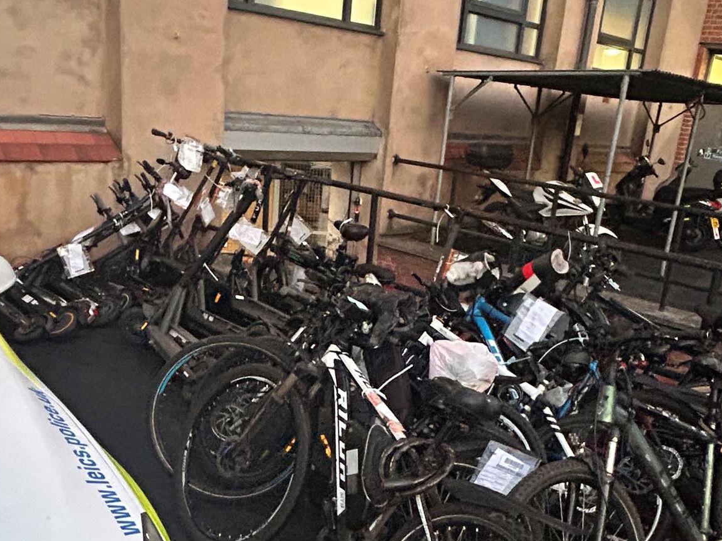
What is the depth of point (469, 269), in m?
4.055
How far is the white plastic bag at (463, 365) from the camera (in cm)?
317.6
